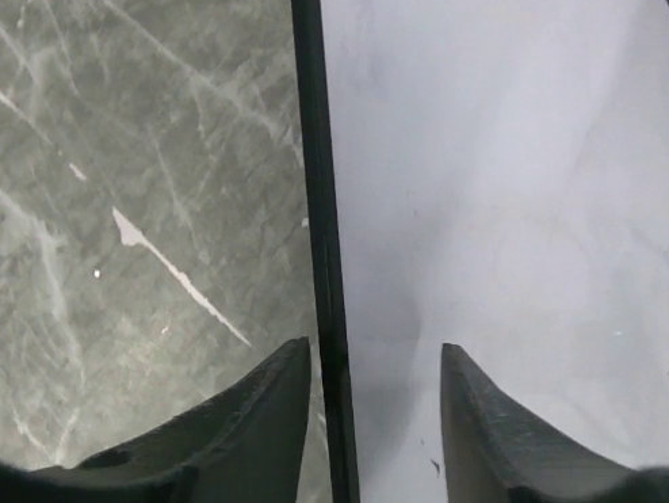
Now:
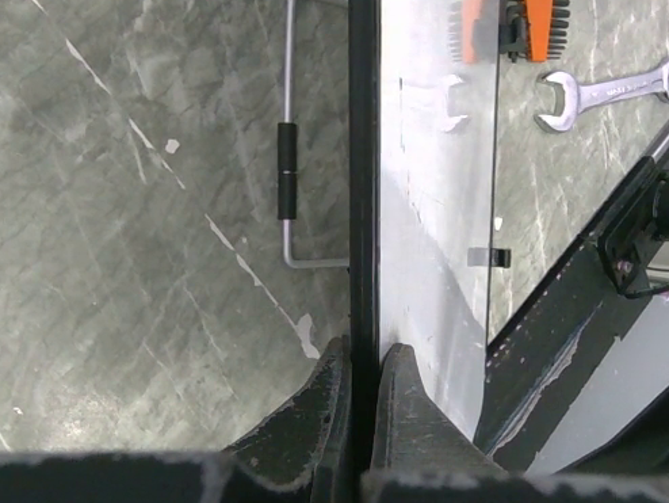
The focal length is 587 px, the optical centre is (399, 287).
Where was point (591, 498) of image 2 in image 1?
on the gripper
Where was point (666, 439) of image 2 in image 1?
out of view
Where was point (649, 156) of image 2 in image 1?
out of view
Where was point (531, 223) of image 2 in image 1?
out of view
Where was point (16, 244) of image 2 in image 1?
out of view
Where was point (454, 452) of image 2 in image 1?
on the gripper
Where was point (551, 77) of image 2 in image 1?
out of view
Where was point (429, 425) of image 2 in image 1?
on the gripper
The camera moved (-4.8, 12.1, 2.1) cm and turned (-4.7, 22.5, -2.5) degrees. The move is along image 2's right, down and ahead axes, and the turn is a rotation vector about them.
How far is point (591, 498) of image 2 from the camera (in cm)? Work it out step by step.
Same point in image 1: it moves with the camera, so can't triangulate
Depth ≈ 3.4 cm
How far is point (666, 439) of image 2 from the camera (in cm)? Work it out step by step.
Same point in image 1: out of view, so can't triangulate
Depth ≈ 18.3 cm
